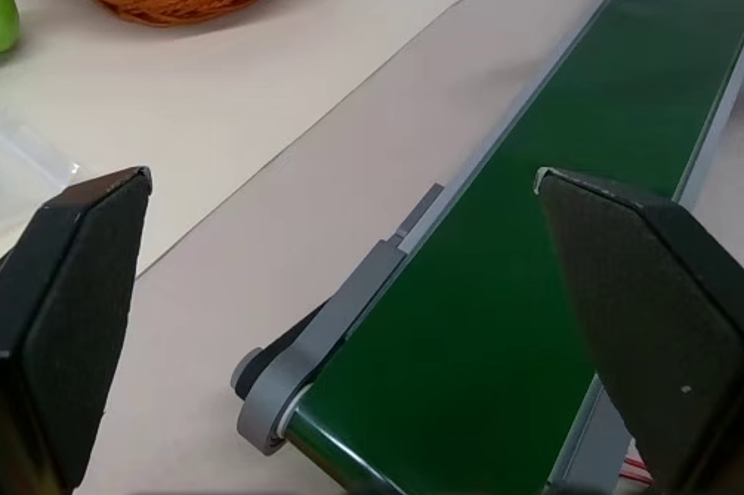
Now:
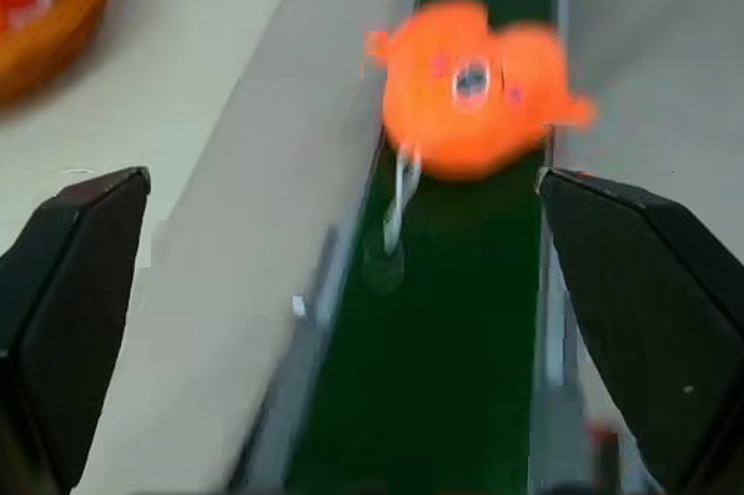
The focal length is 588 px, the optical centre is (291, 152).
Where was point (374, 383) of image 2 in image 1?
[437, 318]
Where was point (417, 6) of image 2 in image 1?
[585, 30]
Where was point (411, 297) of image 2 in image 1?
[497, 261]
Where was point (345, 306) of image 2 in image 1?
[430, 247]
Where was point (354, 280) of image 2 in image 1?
[446, 229]
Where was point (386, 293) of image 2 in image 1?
[474, 249]
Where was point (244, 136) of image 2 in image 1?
[377, 107]
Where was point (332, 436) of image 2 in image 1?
[381, 346]
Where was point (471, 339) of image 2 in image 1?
[545, 314]
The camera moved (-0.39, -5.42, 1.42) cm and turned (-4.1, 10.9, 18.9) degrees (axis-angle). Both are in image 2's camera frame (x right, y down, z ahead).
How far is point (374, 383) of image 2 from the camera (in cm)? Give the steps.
Match in image 1: (437, 318)
Lens distortion: small
With the camera's turn undone = (437, 318) rotated by (4.1, -10.9, -18.9) degrees = (359, 234)
Disparity in y = 234 - 383 = -149 px
Pixels from centre = 234 - 152 = 82 px
Depth = (focal length * move down - pixels from centre * move ahead) / disparity = (588 * (-5.42) - 82 * 1.42) / (-149) = (-3186.96 - 116.44) / (-149) = -3303.4 / (-149) = 22.2 cm
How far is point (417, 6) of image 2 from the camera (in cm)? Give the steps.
Match in image 1: (585, 30)
Lens distortion: small
With the camera's turn undone = (585, 30) rotated by (4.1, -10.9, -18.9) degrees = (404, -72)
Disparity in y = -72 - 6 = -78 px
Pixels from centre = -72 - 152 = -224 px
Depth = (focal length * move down - pixels from centre * move ahead) / disparity = (588 * (-5.42) - (-224) * 1.42) / (-78) = (-3186.96 - (-318.08)) / (-78) = -2868.88 / (-78) = 36.8 cm
